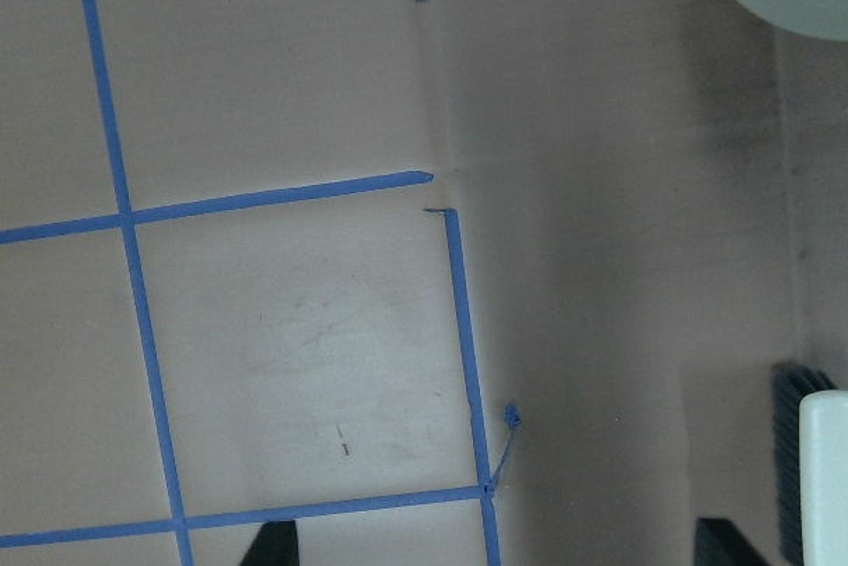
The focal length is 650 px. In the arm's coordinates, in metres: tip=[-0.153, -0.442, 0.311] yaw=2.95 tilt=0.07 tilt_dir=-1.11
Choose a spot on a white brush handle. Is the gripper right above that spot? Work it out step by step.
White brush handle: pixel (831, 482)
Where the gripper would land: (490, 352)
Error right in the picture ≈ 0.221 m
Error up in the picture ≈ -0.081 m
Picture right, in the arm's axes = (cos(yaw), sin(yaw)) = (cos(2.95), sin(2.95)) = (-0.982, 0.190)
Picture up, in the arm's axes = (-sin(yaw), cos(yaw)) = (-0.190, -0.982)
Move = error right × picture right + error up × picture up = 0.221 × (-0.982, 0.190) + (-0.081) × (-0.190, -0.982) = (-0.202, 0.122) m
Target = tip + move = (-0.153, -0.442) + (-0.202, 0.122) = (-0.355, -0.320) m
Distance to move = √((-0.202)² + 0.122²) = 0.236 m
Lined up (within 0.02 m)? 0.236 ≥ 0.02, so no
